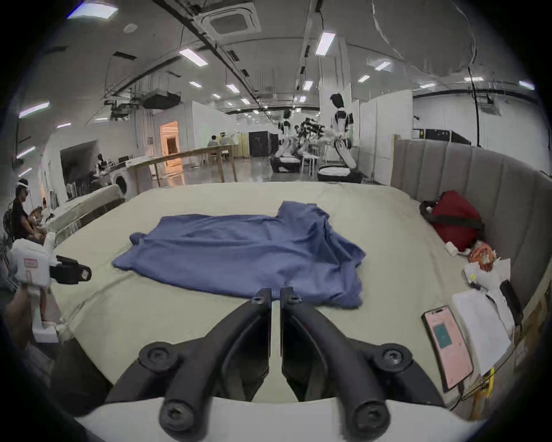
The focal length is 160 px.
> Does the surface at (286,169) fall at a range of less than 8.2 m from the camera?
yes
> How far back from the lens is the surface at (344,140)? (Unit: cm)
215.4 cm
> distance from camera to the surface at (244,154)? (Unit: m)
7.662 m
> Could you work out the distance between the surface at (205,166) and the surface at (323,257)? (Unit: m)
7.248 m
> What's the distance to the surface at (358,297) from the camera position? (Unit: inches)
9.1 in
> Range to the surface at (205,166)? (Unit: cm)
638.4 cm
